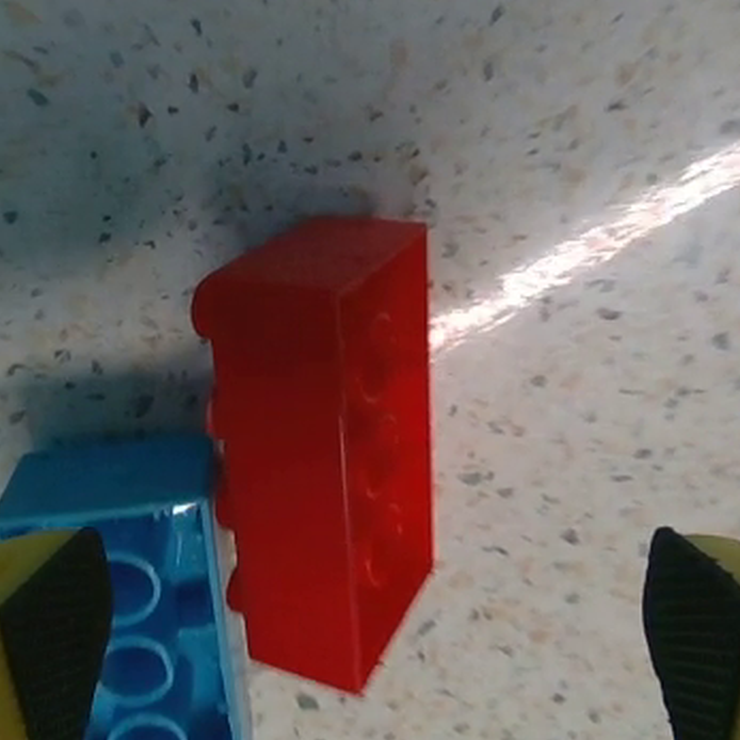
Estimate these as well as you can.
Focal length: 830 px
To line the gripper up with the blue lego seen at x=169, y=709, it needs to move 34 mm to the left.
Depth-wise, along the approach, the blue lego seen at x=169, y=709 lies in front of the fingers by 19 mm.
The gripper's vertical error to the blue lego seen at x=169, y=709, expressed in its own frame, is 52 mm down.
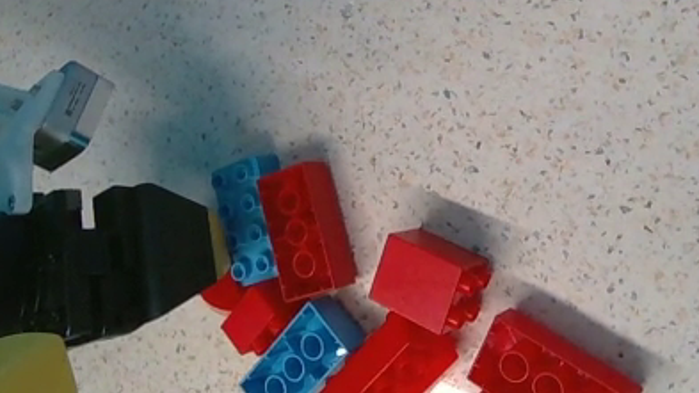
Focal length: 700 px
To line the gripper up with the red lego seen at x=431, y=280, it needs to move 9 mm to the right.
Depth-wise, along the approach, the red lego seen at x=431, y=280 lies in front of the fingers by 168 mm.
